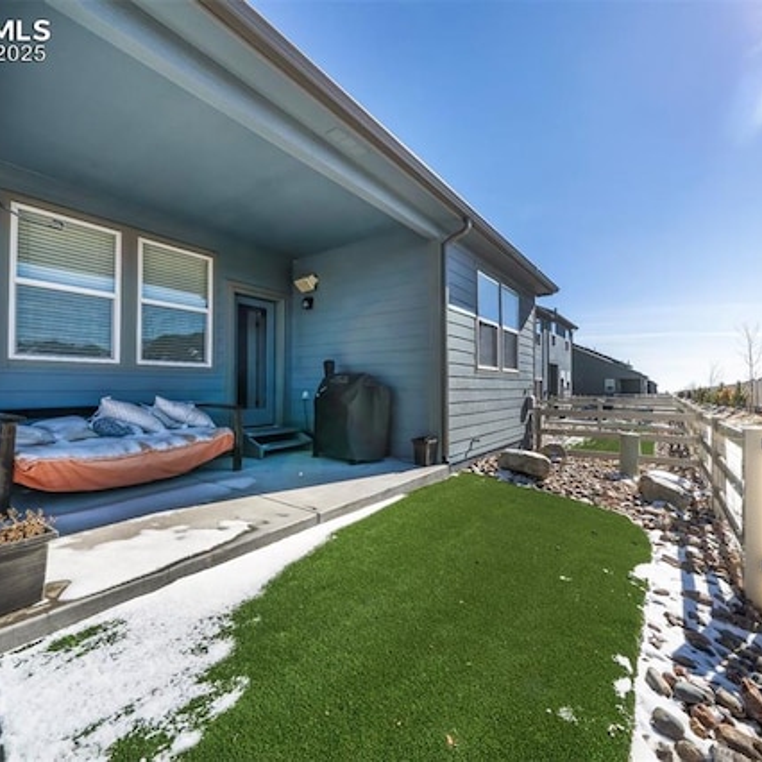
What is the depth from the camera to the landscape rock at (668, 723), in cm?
138.2
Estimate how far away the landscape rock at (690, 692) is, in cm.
154.5
